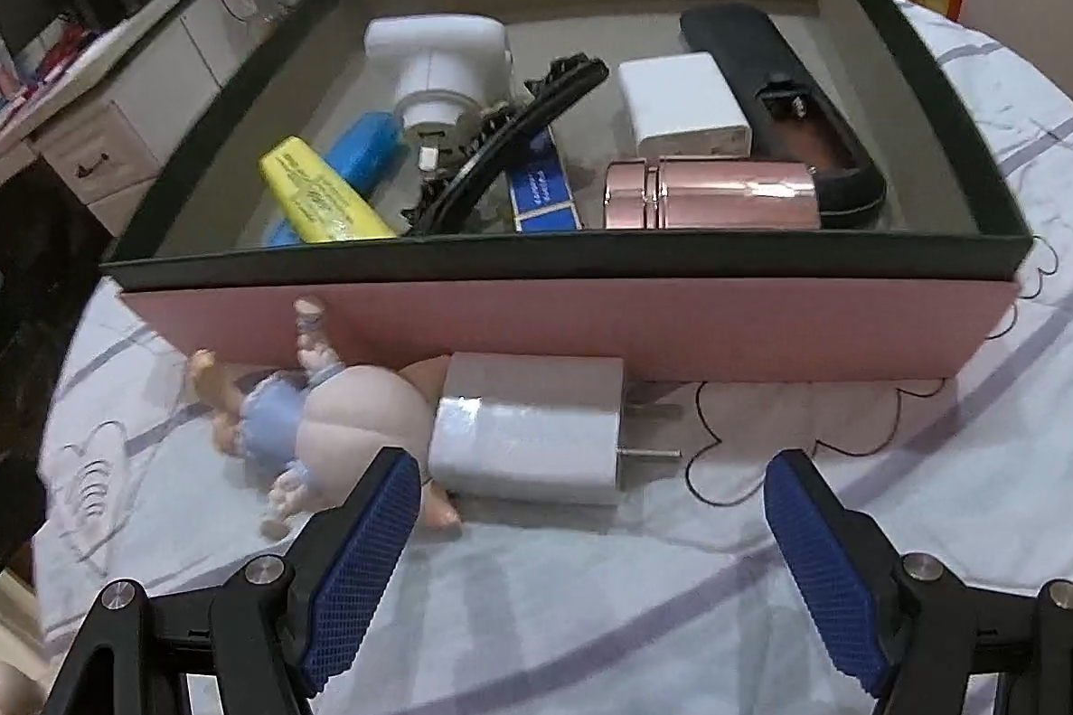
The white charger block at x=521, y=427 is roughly 4.7 cm across.
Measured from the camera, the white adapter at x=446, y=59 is 19.1 cm away.
